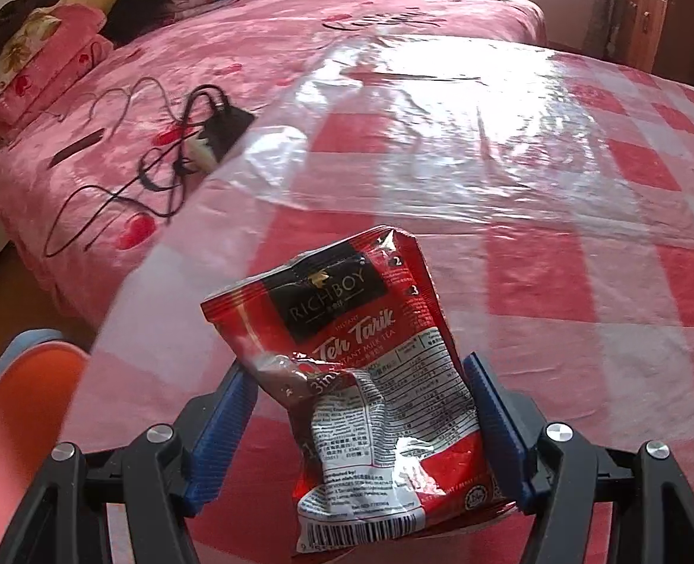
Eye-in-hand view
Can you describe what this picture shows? A two-fingered gripper is around a shiny printed packet on a checked tablecloth, with a pink bed and some cables in the background.
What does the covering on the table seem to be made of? It looks like shiny plastic.
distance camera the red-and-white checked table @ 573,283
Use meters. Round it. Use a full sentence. The photo places the red-and-white checked table @ 573,283 at a depth of 0.15 m.
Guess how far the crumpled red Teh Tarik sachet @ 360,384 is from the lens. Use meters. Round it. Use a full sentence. The depth of the crumpled red Teh Tarik sachet @ 360,384 is 0.10 m.
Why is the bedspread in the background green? It's actually pink.
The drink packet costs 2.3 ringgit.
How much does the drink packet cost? The drink packet costs 2.3 ringgit.
